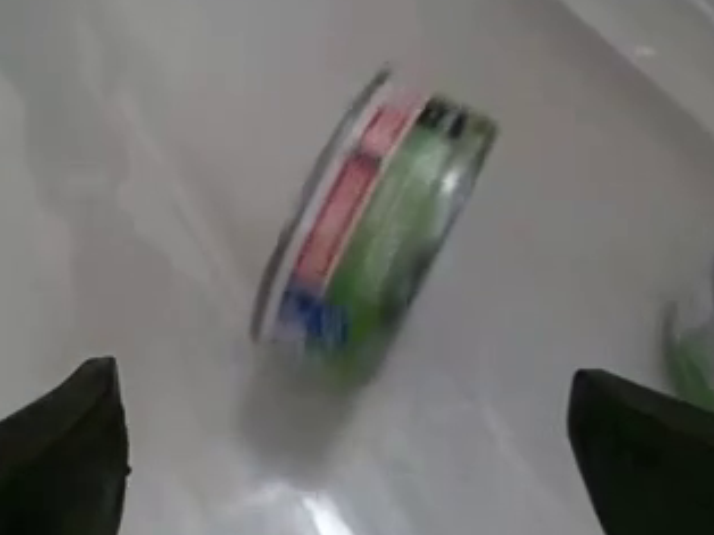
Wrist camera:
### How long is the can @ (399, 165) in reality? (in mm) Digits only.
65

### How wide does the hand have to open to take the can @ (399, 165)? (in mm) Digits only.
31

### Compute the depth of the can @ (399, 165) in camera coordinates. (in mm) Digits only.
154

